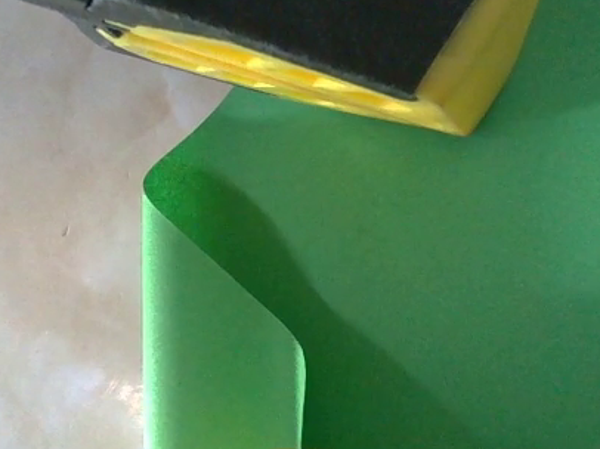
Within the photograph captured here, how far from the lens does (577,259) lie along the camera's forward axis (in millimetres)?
98

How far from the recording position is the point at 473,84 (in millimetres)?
83

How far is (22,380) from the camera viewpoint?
13.3 cm

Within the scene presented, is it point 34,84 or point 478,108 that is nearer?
point 478,108

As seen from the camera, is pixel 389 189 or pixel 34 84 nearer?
pixel 389 189

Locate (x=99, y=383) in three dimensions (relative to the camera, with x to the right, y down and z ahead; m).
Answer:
(-0.044, 0.035, 0.126)

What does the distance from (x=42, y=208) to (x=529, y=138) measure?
0.112 meters

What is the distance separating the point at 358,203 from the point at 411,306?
0.074ft

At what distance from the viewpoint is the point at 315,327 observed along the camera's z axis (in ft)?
0.363

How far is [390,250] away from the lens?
10.9cm

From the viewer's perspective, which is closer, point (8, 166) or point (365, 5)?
point (365, 5)

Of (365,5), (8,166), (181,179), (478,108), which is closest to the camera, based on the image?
(365,5)

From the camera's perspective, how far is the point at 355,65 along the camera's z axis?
0.067 meters

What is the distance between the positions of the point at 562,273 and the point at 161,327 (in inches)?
2.91

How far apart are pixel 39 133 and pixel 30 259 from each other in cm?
3.3

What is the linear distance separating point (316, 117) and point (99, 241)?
5.8 centimetres

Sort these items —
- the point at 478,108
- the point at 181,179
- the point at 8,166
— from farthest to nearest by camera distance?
the point at 8,166, the point at 181,179, the point at 478,108

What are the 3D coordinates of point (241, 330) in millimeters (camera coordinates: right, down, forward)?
(-11, 19, 105)

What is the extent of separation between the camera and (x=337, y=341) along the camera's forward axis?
0.357 ft

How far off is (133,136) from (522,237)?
89 mm

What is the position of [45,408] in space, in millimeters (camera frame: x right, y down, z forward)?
(-58, 42, 129)

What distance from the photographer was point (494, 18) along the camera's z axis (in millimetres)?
74

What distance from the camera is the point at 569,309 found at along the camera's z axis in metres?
0.096
